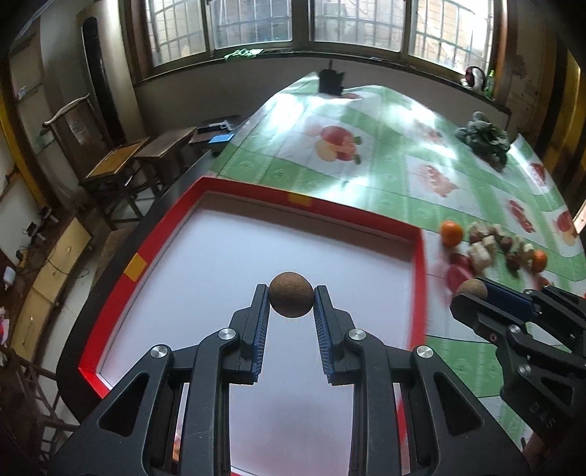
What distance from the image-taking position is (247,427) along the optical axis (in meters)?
0.122

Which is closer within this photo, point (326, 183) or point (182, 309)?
point (182, 309)

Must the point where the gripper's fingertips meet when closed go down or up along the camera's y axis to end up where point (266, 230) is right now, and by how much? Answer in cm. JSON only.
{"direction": "up", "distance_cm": 4.4}

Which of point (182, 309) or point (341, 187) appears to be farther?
point (341, 187)

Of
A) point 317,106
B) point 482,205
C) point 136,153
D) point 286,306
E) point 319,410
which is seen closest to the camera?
point 286,306

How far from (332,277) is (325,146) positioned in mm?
222

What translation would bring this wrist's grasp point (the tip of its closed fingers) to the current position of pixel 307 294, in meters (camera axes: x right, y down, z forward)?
(0.008, -0.008, -0.021)

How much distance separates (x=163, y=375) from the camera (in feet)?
0.176

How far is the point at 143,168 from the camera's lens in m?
1.119

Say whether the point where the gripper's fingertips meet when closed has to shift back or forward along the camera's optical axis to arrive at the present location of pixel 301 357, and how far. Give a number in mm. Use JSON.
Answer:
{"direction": "forward", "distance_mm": 27}

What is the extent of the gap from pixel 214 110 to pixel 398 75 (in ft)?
3.979

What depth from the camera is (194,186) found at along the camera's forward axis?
0.805 feet

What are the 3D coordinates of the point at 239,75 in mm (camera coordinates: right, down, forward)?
(-319, -1031, 1121)

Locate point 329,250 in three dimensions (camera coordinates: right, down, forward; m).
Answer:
(0.039, 0.011, 0.222)

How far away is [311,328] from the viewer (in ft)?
0.566

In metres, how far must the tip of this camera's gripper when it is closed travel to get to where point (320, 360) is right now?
0.068

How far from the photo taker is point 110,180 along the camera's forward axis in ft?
3.096

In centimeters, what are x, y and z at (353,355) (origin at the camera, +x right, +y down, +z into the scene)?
(2.3, 4.2, 7.2)

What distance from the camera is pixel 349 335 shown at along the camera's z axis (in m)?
0.078

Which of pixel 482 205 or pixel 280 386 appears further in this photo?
pixel 482 205

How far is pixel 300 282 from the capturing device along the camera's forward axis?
11.1cm

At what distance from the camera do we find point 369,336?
3.01 inches

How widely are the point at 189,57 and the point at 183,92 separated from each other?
0.303 metres

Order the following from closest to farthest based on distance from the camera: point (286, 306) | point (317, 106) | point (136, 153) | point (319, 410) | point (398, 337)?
1. point (286, 306)
2. point (319, 410)
3. point (398, 337)
4. point (317, 106)
5. point (136, 153)

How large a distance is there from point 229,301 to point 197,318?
3.3 centimetres

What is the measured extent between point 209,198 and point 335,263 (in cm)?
17.1
